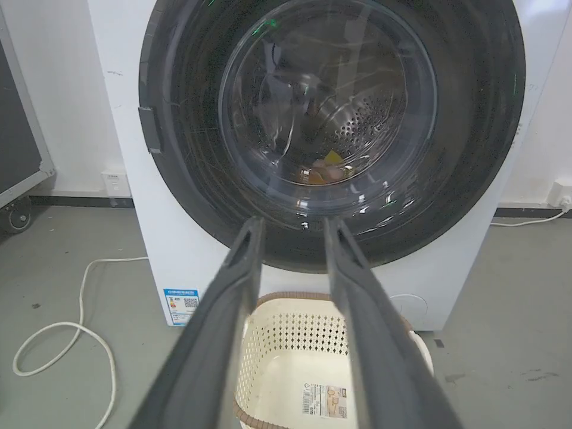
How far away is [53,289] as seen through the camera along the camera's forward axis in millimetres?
784

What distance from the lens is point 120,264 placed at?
86.9 cm

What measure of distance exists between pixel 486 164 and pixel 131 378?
726mm

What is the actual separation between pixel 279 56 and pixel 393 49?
0.155m

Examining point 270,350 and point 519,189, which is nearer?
point 270,350

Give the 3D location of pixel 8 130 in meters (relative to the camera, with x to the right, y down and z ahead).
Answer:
(-0.851, -0.258, 0.876)

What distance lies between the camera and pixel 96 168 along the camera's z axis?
107.1 cm

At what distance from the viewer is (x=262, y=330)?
576mm

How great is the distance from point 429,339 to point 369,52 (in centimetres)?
61.0

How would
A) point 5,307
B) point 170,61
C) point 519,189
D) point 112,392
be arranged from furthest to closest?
1. point 519,189
2. point 5,307
3. point 112,392
4. point 170,61

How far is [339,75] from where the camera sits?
1.347 feet

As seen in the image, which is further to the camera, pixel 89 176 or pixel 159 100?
pixel 89 176

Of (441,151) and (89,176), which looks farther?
(89,176)

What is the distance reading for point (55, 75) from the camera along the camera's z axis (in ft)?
2.970

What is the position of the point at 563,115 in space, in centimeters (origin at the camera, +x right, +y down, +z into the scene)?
(91.8, -32.8, 88.1)

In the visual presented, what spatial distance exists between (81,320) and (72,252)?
0.316 m

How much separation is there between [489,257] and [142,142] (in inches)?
39.39

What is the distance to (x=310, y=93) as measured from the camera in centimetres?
42.7

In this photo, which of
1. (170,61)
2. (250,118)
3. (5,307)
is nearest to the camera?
(170,61)

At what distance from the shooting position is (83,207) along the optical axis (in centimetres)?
115.0

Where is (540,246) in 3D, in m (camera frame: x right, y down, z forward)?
(0.863, 0.110, 0.931)

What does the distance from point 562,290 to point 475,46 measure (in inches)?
32.27

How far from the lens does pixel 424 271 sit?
1.783 feet
